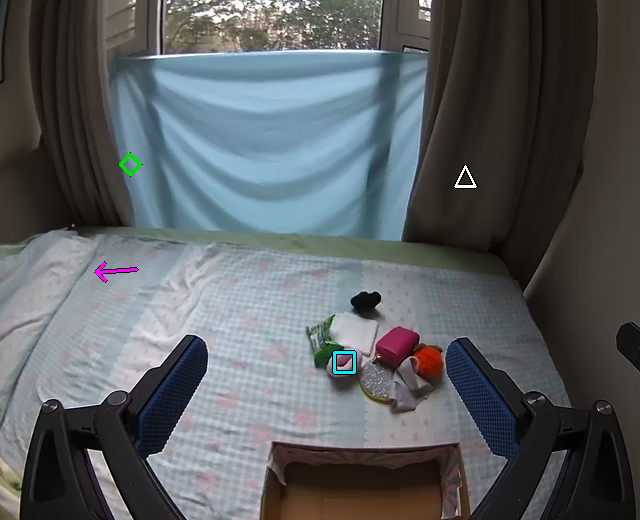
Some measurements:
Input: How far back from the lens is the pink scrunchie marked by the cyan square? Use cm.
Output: 57.3
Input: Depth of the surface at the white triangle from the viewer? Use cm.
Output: 78.5
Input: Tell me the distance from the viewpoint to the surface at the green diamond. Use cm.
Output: 103.3
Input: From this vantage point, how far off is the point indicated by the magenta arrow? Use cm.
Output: 78.3
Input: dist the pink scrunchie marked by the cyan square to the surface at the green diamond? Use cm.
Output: 121.1
